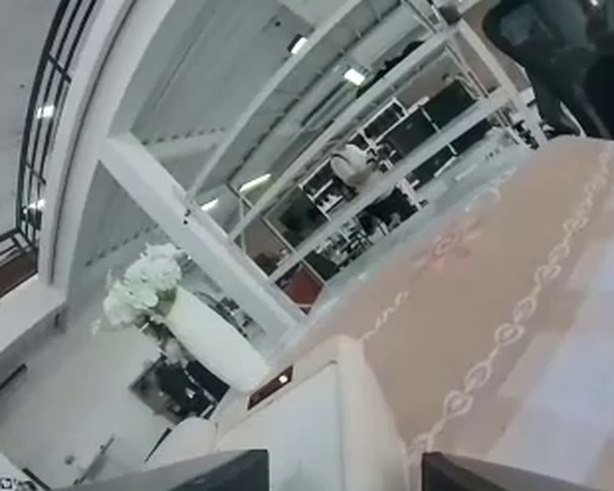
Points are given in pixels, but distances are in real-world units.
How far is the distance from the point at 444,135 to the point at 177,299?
5.038 ft

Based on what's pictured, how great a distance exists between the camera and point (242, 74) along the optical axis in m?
3.165

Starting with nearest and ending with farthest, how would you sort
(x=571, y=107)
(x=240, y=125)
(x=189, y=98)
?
(x=571, y=107) → (x=240, y=125) → (x=189, y=98)

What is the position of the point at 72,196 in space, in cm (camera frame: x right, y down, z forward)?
(-209.6, -50.6, 241.5)

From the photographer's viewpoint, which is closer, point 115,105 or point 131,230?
point 115,105

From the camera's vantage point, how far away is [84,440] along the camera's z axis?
3.182 meters

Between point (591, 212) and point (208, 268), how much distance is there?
7.169 ft

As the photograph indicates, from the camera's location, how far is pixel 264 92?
162.2 centimetres

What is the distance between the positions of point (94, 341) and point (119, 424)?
1332 millimetres

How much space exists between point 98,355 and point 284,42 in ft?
16.035

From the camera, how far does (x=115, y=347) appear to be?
4.225m

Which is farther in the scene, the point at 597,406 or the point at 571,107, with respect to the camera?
the point at 571,107

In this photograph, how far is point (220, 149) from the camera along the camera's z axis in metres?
1.859

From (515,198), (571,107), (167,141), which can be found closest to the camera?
(515,198)

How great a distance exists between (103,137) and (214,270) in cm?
129.0

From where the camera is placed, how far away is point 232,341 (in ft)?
1.375

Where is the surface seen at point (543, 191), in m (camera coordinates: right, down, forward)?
(0.215, -0.060, 0.231)

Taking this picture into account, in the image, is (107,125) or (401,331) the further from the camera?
(107,125)

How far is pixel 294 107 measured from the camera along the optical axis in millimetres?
2259

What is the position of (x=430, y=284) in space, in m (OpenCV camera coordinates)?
(0.116, 0.034, 0.265)

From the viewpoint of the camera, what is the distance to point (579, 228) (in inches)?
6.15

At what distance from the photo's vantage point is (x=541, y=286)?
0.147 meters

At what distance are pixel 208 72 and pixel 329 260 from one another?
216.8 cm
